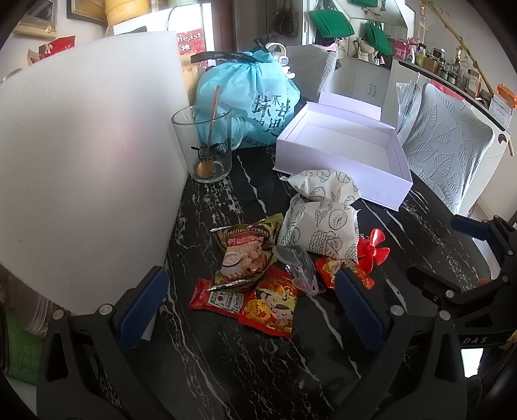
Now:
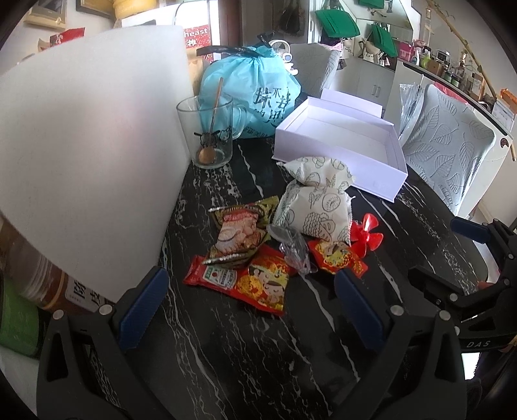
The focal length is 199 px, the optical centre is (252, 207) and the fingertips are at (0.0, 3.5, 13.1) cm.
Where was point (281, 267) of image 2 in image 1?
[289, 289]
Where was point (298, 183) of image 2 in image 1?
[301, 197]
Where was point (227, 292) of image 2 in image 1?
[234, 316]
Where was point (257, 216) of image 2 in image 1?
[262, 238]
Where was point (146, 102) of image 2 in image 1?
[139, 116]
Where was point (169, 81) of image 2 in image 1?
[164, 90]
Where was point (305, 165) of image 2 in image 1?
[310, 180]
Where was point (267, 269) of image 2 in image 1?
[274, 292]
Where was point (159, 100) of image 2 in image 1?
[154, 111]
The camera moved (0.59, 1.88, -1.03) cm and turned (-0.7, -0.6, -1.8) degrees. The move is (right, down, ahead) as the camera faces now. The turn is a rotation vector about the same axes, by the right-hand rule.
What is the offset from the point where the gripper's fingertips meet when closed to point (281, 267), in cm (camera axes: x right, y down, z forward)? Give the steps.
Same point in image 1: (289, 289)
Lens distortion: too large to triangulate
Depth by eye ≈ 18.7 cm
Right of the camera ≈ 2.9 cm
Down from the camera ≈ 5.8 cm
From the fingertips = (right, down, depth) - fingertips = (2.9, 5.8, 18.7) - (0.0, 3.5, 13.1) = (2.9, 2.3, 5.6) cm
If I closed now, would that point be between the fingertips? no
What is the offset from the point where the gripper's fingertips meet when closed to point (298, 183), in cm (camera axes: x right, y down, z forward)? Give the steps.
Same point in image 1: (301, 197)
Lens distortion: too large to triangulate
Depth by eye ≈ 25.6 cm
Right of the camera = (x - centre x) × depth / focal length = (298 - 252) × 25.6 / 199 = 5.9 cm
Down from the camera = (y - centre y) × depth / focal length = (183 - 207) × 25.6 / 199 = -3.1 cm
From the fingertips = (right, down, depth) - fingertips = (5.9, -3.1, 25.6) - (0.0, 3.5, 13.1) = (5.9, -6.6, 12.5) cm
If I closed now, would that point be between the fingertips? no
